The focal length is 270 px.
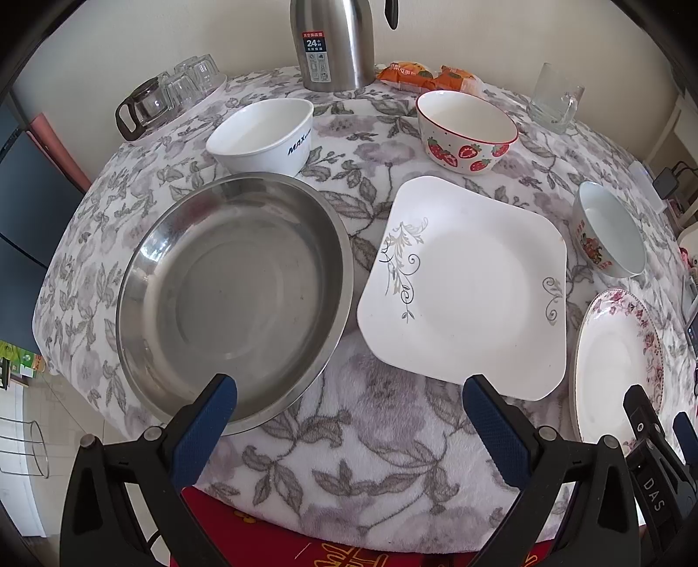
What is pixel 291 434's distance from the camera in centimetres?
17.8

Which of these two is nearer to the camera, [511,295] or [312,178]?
[511,295]

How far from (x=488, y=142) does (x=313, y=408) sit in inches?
10.74

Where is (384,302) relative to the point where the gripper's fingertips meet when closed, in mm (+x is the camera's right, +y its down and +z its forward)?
(26, -33, 56)

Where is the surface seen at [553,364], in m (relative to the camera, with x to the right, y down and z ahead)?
(0.155, 0.049, 0.154)

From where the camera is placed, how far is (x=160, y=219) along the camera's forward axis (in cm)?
22.5

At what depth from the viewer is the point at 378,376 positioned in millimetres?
190

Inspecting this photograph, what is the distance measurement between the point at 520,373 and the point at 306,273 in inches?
7.46

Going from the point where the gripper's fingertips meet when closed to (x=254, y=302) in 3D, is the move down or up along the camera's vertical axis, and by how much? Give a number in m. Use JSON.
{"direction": "up", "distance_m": 0.032}

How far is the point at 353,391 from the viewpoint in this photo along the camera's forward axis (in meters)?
0.187

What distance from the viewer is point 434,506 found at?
149mm

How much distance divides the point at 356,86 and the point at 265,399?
45.1cm

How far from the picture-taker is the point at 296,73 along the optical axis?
388 mm

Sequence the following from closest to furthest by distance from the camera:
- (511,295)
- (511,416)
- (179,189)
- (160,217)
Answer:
1. (511,416)
2. (511,295)
3. (160,217)
4. (179,189)

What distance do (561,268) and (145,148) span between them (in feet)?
2.241

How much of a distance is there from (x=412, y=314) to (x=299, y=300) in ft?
0.297

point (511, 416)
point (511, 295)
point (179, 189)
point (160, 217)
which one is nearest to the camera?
point (511, 416)

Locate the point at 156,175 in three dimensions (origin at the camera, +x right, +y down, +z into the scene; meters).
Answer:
(-0.301, -0.196, 0.307)

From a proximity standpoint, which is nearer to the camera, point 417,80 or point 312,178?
point 312,178

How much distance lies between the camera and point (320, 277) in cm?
22.1

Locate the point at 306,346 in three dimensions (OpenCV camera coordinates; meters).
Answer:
(-0.031, 0.035, 0.200)

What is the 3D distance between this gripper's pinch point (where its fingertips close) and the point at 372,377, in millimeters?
66

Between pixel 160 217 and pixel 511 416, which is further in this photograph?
pixel 160 217

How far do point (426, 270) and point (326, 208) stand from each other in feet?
0.312

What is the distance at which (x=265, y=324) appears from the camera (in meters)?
0.211

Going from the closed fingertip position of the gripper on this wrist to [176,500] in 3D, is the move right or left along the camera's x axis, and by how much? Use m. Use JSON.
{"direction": "left", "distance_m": 0.039}

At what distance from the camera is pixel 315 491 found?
0.526 ft
